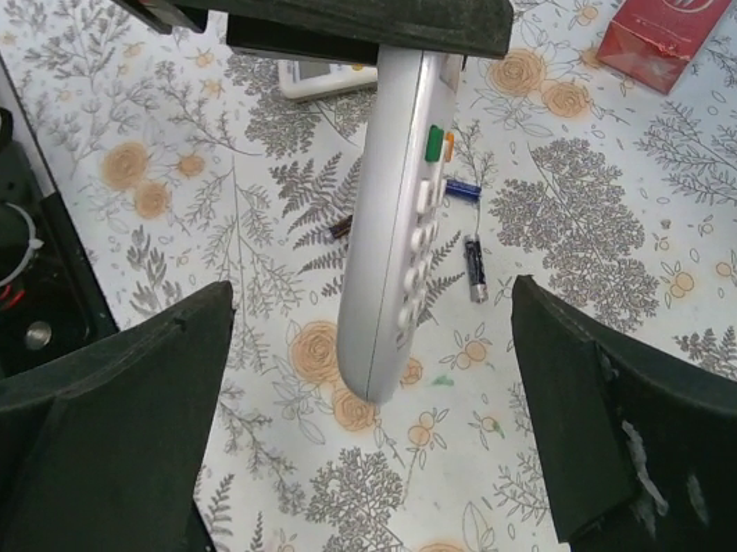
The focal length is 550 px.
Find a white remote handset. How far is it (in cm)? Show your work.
Location: (408, 146)
Endpoints: (368, 400), (423, 52)
Size in pixels = sqrt((423 - 368)^2 + (400 - 52)^2) = 352 px
Physical size ≈ 9.4 cm
Distance from the camera = focal length * physical size / size in pixels = 550 * 9.4 / 352 = 14.7 cm
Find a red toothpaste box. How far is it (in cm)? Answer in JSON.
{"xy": [664, 21], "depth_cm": 33.5}
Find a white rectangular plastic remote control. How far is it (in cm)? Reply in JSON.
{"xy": [307, 81], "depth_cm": 38.9}
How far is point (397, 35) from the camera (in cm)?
12.6
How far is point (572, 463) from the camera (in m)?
0.11
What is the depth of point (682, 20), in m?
0.33
